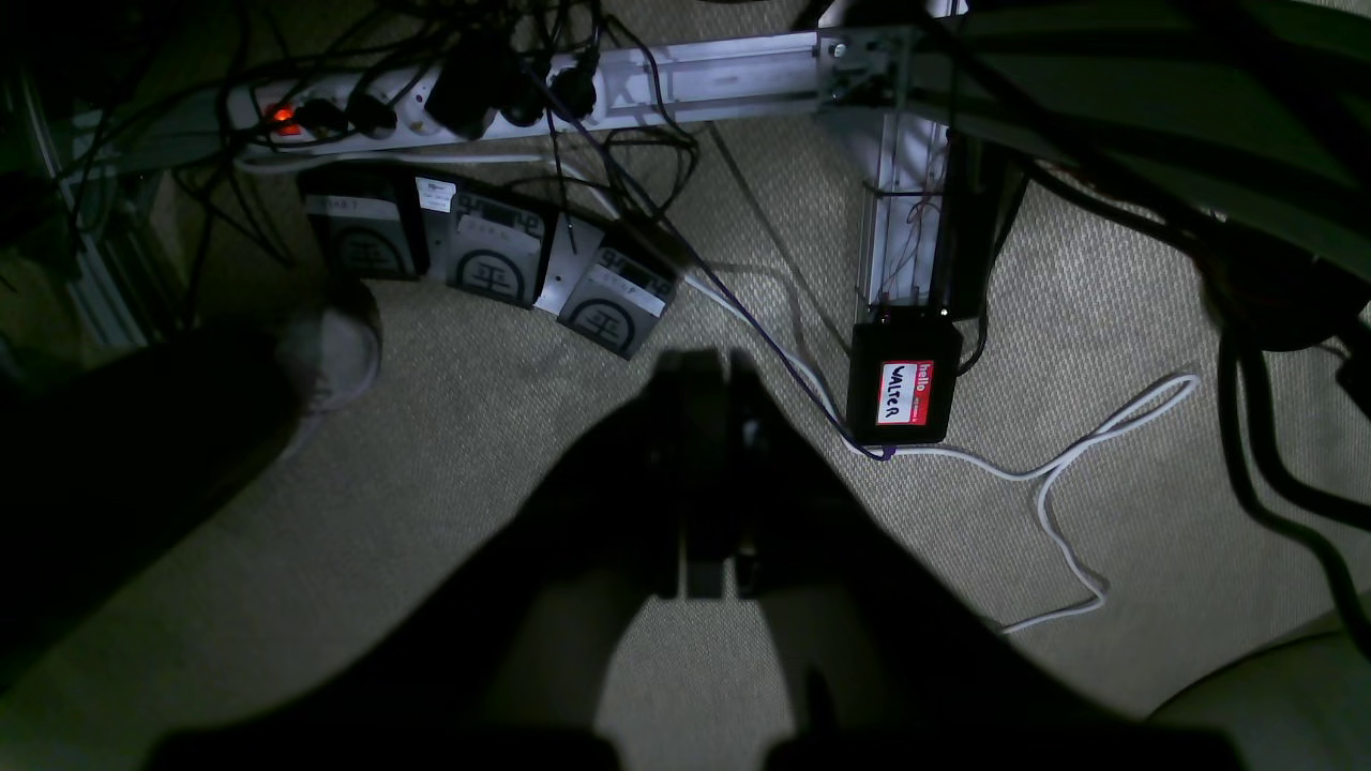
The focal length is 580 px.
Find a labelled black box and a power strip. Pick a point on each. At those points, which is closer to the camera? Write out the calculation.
Labelled black box: at (904, 386), depth ≈ 55.5 cm
Power strip: at (428, 101), depth ≈ 41.2 cm
Comparison: 41.2 < 55.5
Answer: power strip
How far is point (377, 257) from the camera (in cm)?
55.3
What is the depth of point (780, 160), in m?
0.524
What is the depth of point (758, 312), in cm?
60.2
